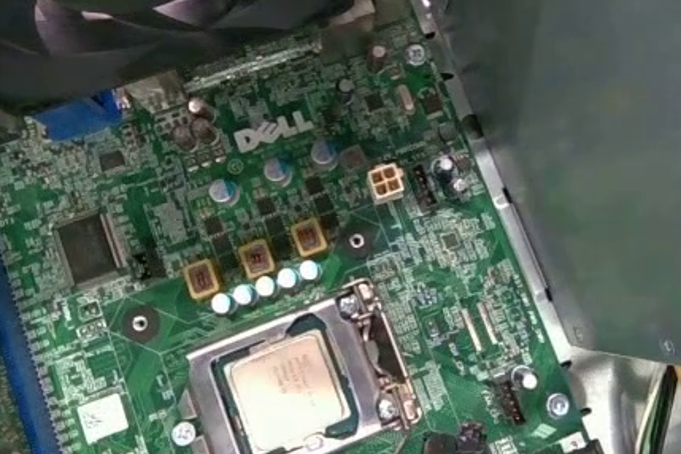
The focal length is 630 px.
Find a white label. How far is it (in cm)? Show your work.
Pixel: (102, 416)
Endpoints: (81, 425), (125, 411)
Span in the image = sqrt((125 - 81)^2 + (425 - 411)^2) = 46 px
Actual span: about 1.4 cm
Distance from the camera = focal length * actual span / span in the image = 630 * 1.4 / 46 = 19.2 cm
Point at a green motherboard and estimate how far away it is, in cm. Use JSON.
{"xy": [307, 173], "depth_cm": 21.7}
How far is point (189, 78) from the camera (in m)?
0.217
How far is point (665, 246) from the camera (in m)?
0.137
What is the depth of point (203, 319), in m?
0.206
